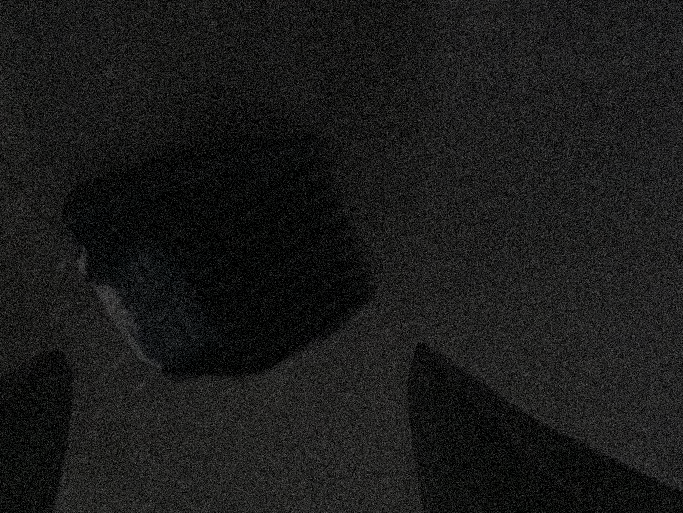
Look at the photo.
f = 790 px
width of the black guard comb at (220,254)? 5.2 centimeters.
